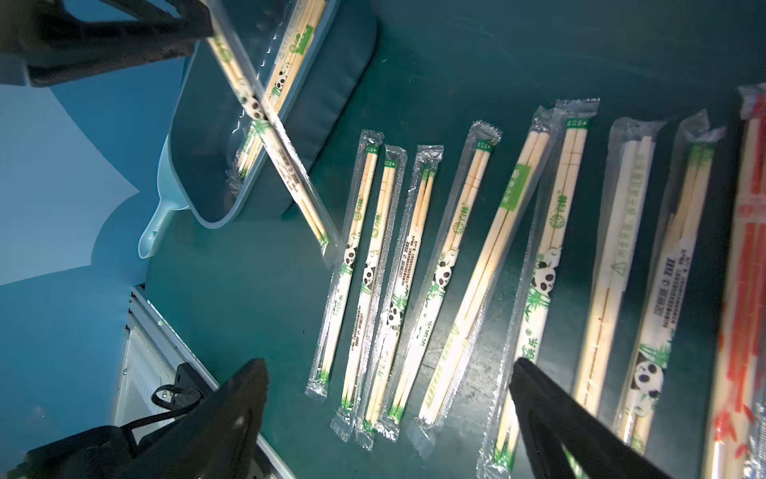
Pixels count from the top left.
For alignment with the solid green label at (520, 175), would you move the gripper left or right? Right.
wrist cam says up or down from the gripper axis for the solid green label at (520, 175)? Up.
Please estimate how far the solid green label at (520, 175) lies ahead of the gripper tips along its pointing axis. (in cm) 10.5 centimetres.
